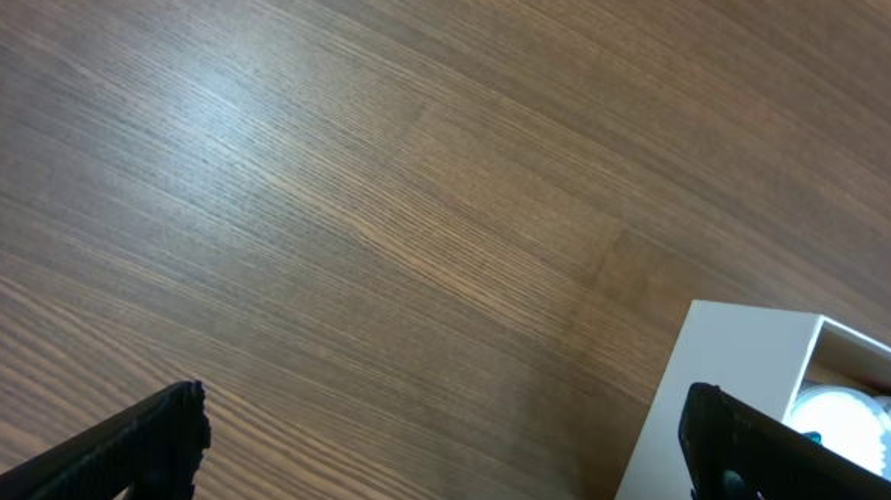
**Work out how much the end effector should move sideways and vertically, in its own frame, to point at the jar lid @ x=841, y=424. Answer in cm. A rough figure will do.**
22 cm to the right; 14 cm down

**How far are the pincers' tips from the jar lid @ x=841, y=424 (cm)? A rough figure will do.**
29 cm

